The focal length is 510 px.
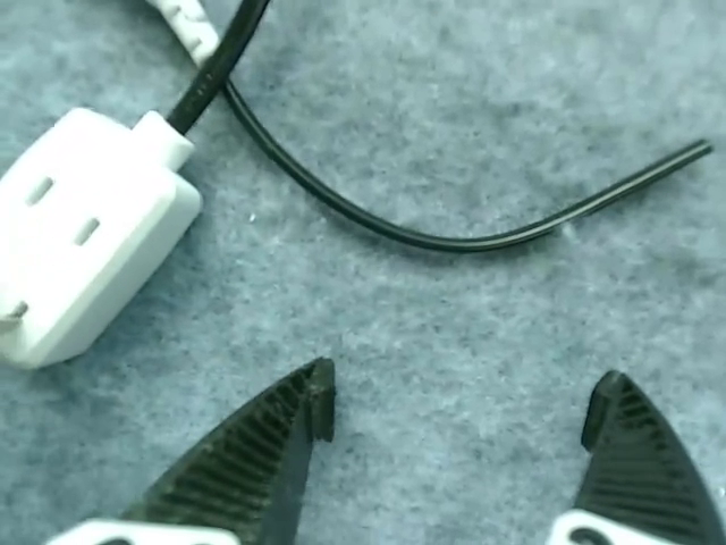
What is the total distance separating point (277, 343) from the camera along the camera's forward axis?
0.12 meters

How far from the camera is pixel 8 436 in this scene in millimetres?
118

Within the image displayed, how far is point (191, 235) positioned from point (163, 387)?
0.04 metres

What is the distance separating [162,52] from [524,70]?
0.08 metres

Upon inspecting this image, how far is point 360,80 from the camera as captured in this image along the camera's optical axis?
118mm

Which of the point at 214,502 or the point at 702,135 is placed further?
the point at 702,135

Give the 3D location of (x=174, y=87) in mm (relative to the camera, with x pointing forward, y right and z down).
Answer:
(117, -46, -42)

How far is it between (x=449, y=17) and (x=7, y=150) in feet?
0.34

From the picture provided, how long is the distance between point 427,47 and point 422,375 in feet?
0.25

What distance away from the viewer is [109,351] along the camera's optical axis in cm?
11.9

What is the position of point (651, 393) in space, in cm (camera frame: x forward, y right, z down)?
(12.2, 6.6, 2.9)

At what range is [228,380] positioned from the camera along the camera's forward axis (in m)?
0.12

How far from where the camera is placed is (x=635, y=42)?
0.394ft

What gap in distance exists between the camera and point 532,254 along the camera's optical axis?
121 millimetres

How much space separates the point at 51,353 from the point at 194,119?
0.185ft

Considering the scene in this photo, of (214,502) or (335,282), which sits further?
(335,282)

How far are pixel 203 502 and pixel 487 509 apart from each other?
0.07 m

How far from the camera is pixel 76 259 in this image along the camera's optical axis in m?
0.10

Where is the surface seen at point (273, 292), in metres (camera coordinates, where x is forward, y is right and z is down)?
(0.119, -0.024, 0.005)

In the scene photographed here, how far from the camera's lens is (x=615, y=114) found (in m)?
0.12

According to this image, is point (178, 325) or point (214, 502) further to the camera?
point (178, 325)
